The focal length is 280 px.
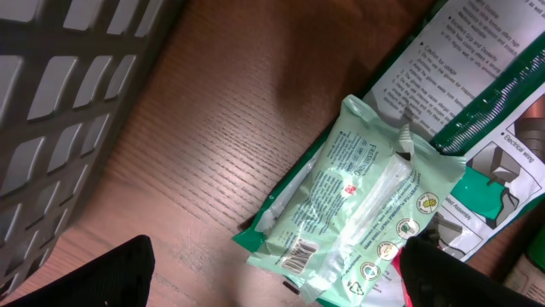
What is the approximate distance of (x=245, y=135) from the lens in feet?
0.643

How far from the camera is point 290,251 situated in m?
0.178

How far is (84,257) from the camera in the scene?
0.802 ft

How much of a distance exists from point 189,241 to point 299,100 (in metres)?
0.144

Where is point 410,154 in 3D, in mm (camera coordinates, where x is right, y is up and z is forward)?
(77, 0, 156)

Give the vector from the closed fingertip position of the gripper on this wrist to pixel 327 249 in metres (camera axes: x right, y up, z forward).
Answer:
(0.035, -0.027, 0.081)

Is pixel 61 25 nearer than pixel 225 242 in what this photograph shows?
Yes

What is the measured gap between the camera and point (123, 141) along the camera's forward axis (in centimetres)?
20.9

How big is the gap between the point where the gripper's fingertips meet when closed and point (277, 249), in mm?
90

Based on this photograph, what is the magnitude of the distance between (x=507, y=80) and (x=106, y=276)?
20.9 cm

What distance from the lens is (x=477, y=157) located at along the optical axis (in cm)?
16.6

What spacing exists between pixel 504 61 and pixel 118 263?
0.209 meters

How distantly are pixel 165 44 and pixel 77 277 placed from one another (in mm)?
160

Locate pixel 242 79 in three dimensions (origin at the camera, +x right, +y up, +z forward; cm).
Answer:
(-2.2, 5.0, 18.6)

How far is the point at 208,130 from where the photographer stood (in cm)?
19.8

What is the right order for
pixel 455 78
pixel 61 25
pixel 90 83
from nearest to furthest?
1. pixel 61 25
2. pixel 90 83
3. pixel 455 78

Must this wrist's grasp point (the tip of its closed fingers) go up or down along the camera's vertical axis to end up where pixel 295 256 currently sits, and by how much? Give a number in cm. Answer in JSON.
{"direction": "down", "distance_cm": 3.2}

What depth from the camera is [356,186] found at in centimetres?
16.2

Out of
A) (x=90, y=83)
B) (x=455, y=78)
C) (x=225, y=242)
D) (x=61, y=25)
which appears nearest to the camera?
(x=61, y=25)

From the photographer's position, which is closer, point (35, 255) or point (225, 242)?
point (35, 255)

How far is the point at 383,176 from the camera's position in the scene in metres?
0.157

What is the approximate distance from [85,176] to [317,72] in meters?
0.163

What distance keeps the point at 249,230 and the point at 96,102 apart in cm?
12.7

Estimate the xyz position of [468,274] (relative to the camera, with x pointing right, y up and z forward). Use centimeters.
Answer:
(4.8, -2.9, 6.7)

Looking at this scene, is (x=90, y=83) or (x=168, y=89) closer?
(x=90, y=83)

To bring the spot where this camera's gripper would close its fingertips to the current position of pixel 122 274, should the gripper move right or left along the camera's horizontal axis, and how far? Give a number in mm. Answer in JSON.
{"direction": "left", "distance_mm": 43}

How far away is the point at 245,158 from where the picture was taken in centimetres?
20.1
